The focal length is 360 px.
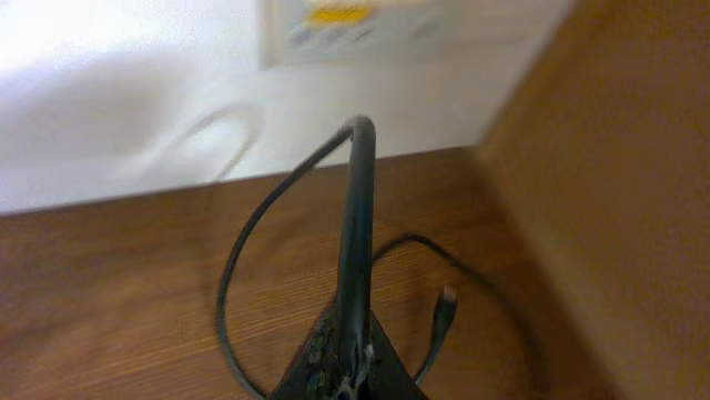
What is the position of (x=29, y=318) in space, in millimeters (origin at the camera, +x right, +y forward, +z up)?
(-226, 250, -84)

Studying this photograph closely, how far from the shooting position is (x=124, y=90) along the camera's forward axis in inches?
9.18

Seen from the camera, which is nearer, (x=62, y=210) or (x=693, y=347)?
(x=693, y=347)

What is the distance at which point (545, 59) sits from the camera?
0.32 m

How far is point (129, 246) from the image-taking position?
0.29m

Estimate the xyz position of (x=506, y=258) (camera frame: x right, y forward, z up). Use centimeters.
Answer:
(15.1, 35.1, -5.8)

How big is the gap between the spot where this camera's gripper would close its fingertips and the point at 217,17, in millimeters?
201

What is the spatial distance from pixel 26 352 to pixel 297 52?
272mm

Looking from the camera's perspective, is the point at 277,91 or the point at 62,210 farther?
the point at 62,210

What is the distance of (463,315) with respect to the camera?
12.25 inches

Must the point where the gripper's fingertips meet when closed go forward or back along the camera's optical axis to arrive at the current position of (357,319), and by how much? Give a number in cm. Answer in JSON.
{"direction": "back", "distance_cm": 2.1}

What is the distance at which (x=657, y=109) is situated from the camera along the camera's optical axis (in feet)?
0.80

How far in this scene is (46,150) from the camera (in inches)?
9.96

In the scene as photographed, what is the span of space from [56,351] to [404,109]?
1.071ft

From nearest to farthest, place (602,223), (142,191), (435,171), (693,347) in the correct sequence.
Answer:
(693,347)
(602,223)
(142,191)
(435,171)

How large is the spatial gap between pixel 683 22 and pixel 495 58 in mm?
121

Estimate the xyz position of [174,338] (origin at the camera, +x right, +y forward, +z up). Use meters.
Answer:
(-0.129, 0.260, -0.102)

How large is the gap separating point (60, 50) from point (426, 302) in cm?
30.7

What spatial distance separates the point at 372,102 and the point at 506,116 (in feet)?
0.51

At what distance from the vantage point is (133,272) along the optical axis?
0.28 m

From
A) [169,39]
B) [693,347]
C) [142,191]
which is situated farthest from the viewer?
[142,191]

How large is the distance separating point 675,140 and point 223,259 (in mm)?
338

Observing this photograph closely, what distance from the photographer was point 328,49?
250 mm

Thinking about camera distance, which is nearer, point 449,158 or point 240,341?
point 240,341

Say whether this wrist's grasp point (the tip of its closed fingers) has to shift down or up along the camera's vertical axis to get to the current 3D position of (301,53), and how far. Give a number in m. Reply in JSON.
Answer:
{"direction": "up", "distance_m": 0.134}

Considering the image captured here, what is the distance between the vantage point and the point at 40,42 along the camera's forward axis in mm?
195

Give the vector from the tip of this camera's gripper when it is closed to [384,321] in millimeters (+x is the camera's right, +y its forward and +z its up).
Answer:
(27, 201, -66)
